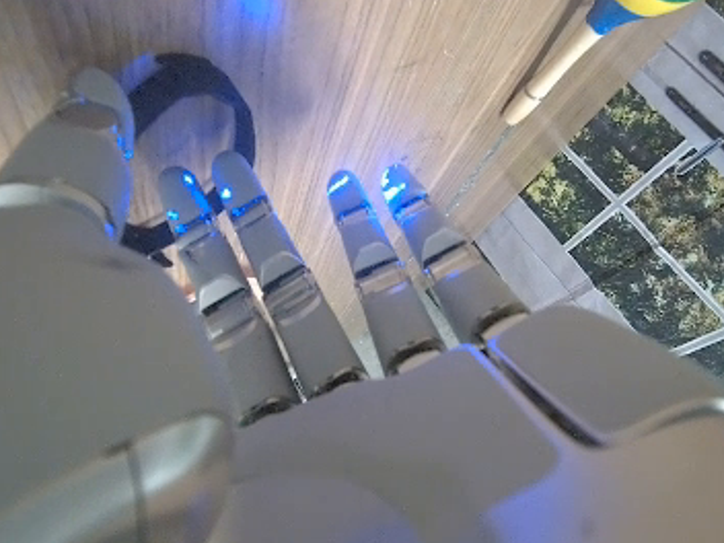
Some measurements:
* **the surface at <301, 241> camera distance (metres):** 0.329
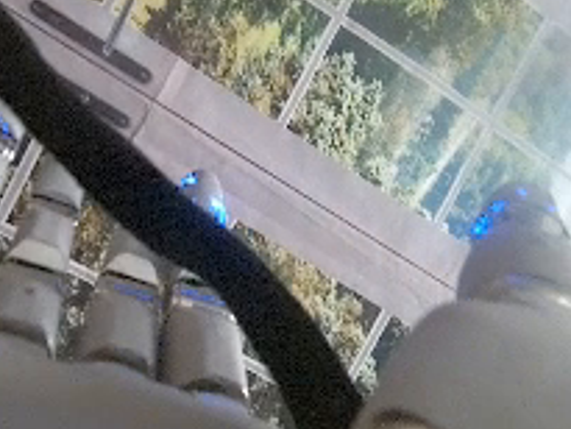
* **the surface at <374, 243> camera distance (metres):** 0.663
